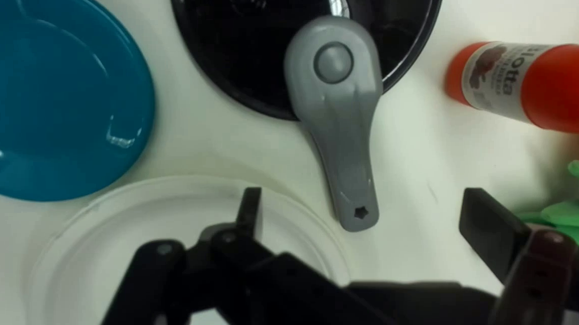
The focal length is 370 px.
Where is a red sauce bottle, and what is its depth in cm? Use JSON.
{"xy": [558, 88], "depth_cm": 12.6}
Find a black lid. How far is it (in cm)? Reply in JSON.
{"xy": [261, 42], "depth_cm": 16.6}
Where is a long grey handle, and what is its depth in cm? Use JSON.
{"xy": [340, 137], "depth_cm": 17.6}
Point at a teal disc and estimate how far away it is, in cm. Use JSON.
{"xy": [55, 92], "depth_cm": 16.4}
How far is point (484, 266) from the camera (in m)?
0.24
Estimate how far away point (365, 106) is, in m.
0.17
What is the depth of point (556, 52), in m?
0.13
